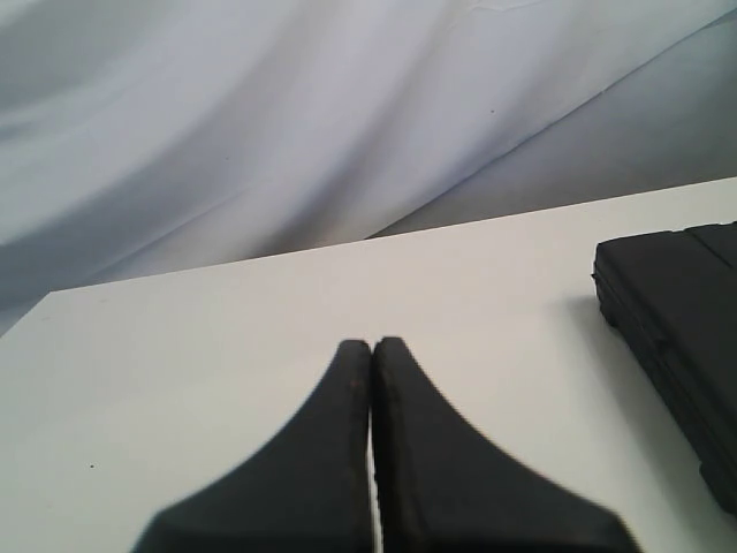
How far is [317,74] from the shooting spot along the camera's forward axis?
0.882 meters

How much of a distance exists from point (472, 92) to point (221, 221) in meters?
0.470

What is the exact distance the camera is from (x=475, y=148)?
0.935 metres

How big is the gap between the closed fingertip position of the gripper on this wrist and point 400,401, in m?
0.032

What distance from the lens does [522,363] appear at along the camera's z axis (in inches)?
17.52

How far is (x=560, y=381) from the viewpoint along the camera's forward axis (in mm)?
418

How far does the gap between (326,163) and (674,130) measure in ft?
1.875

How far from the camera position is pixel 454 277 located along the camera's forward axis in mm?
589

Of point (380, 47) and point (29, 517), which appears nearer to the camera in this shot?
point (29, 517)

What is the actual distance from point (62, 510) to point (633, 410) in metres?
0.405

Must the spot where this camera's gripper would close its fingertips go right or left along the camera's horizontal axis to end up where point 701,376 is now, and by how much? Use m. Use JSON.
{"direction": "right", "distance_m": 0.184}

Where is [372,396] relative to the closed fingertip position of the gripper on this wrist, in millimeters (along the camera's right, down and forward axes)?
(-1, -7, -22)

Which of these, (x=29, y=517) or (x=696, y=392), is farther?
(x=29, y=517)

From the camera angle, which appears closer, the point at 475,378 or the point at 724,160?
the point at 475,378

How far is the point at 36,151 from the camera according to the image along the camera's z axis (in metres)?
0.947

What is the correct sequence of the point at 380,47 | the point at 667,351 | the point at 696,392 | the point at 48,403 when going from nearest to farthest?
1. the point at 696,392
2. the point at 667,351
3. the point at 48,403
4. the point at 380,47

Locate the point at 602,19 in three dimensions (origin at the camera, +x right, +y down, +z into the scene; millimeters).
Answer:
(357, -351, 866)

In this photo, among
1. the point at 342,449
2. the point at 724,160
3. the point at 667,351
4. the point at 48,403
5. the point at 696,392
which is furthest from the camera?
the point at 724,160

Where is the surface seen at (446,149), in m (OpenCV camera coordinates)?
(0.131, -0.168, 0.934)

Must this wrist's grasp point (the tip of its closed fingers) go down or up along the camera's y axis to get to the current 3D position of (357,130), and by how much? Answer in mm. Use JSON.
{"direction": "up", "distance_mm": 225}

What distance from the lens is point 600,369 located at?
0.421 meters

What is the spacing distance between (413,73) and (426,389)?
85.0 centimetres

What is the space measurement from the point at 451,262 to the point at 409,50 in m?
0.410

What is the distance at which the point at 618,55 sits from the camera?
889mm

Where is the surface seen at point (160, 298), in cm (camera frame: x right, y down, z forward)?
(-24.8, 5.8, 68.6)

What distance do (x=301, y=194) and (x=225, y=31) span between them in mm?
272

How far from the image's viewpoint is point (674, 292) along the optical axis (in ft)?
1.284
